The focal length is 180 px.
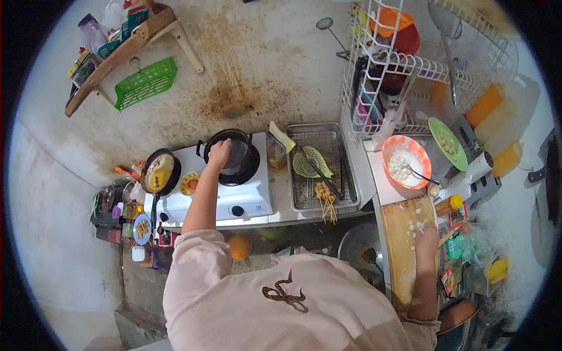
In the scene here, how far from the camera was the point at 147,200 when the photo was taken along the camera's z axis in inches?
29.18

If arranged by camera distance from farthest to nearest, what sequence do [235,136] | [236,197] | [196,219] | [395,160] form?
1. [235,136]
2. [236,197]
3. [395,160]
4. [196,219]

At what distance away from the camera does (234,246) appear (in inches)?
49.76

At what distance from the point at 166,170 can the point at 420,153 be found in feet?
3.631

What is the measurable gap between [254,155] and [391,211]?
0.583 m

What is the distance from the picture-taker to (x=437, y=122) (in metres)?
0.391

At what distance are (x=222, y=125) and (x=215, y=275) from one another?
75.8 cm

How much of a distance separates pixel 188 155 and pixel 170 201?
0.247m

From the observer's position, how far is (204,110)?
0.700m

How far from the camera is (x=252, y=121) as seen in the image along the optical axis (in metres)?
0.814

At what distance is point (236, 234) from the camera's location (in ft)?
4.146

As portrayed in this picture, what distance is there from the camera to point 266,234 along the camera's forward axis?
1270 mm

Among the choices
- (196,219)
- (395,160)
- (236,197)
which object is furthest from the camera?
(236,197)

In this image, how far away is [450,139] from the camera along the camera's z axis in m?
0.392

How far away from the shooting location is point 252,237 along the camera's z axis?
127.8 cm

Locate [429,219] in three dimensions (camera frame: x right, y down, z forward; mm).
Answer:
(465, 126, 431)

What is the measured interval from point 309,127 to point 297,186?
12.85 inches

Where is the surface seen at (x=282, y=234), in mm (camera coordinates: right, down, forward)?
(-20, 398, 1292)

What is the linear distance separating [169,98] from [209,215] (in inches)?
22.46

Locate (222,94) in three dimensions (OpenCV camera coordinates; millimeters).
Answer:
(-255, -350, 638)

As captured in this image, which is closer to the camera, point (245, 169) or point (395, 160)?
point (395, 160)

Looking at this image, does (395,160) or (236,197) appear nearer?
(395,160)
